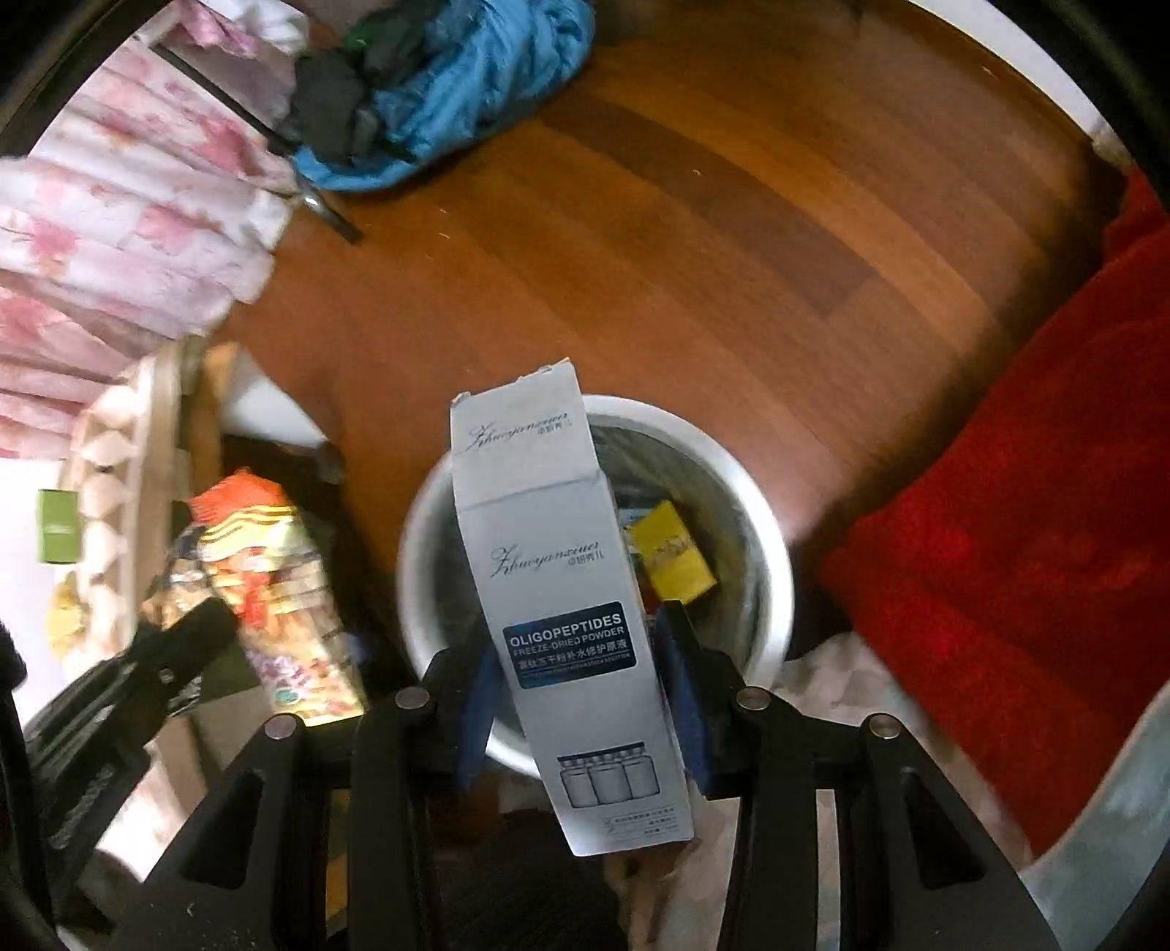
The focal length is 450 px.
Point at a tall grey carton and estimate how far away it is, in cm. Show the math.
Pixel: (564, 586)
Edge pixels: (493, 638), (640, 596)
Span in the image = sqrt((640 - 493)^2 + (638 - 596)^2) = 153 px
True span ≈ 3.4 cm
Depth = focal length * true span / span in the image = 450 * 3.4 / 153 = 10.0 cm
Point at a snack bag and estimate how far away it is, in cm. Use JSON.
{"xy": [271, 586], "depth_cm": 10.6}
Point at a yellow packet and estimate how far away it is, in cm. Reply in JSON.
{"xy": [670, 553], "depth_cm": 40.9}
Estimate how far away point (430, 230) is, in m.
0.651
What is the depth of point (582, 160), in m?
0.579
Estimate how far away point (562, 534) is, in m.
0.096
